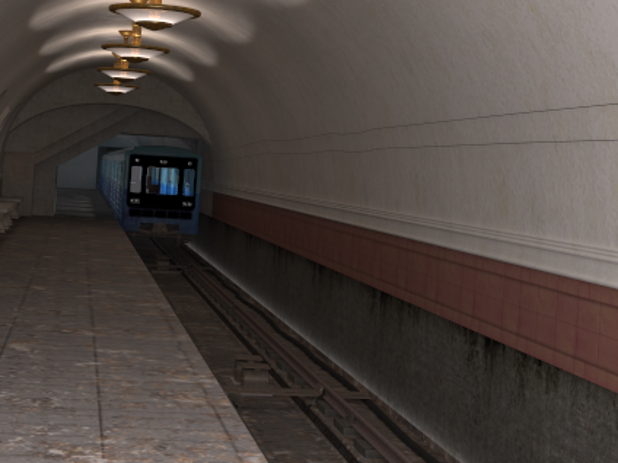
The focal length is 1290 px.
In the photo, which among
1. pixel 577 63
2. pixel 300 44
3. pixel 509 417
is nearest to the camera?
pixel 577 63

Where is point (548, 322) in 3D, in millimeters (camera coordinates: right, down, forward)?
(1798, 680, 9957)

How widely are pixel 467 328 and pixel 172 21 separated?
4.57 metres

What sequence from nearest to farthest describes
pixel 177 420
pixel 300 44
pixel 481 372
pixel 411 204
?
1. pixel 177 420
2. pixel 481 372
3. pixel 411 204
4. pixel 300 44

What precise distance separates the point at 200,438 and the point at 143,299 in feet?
25.2

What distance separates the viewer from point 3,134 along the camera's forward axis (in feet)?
104

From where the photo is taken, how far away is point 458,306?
12223 mm

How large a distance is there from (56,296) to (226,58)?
8.25 meters

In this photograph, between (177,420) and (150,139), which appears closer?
(177,420)

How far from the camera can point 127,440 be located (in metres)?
7.48

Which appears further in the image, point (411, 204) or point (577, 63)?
point (411, 204)

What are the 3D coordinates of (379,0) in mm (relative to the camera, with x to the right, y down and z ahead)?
(659, -2157, 12049)

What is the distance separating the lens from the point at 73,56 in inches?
1073

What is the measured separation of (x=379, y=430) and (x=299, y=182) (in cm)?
784

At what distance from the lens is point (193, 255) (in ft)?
122

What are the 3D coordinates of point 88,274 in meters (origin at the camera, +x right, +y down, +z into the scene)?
(-3.09, 0.60, 17.96)

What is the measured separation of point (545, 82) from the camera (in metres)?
9.48

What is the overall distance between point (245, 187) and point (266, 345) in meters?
8.81

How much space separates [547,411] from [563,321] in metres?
0.89

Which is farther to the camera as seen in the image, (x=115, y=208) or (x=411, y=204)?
(x=115, y=208)

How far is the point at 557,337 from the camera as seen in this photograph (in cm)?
977

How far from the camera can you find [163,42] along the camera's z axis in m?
24.4

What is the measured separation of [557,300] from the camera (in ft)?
32.2
